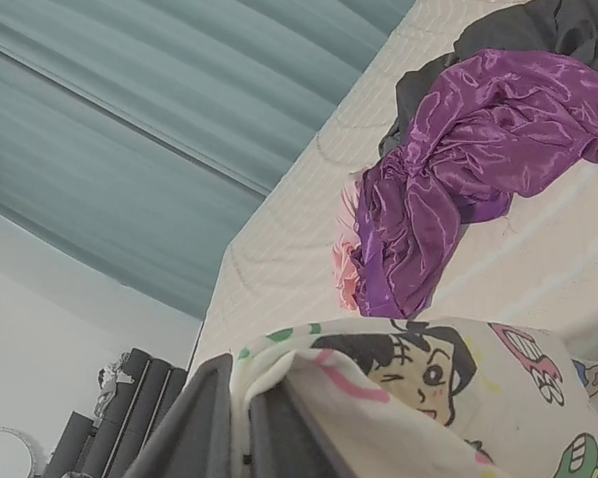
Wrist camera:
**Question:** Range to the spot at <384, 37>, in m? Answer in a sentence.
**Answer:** Looking through the camera, the spot at <384, 37> is about 1.4 meters away.

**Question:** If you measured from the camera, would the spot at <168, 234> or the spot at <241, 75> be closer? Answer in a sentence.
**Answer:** In this photo, of the spot at <168, 234> and the spot at <241, 75>, the one closer to the camera is the spot at <241, 75>.

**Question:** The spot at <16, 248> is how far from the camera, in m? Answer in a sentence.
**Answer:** The spot at <16, 248> sits 2.4 meters from the camera.

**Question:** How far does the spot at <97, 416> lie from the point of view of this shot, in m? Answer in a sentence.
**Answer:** In this image, the depth of the spot at <97, 416> is roughly 2.3 meters.

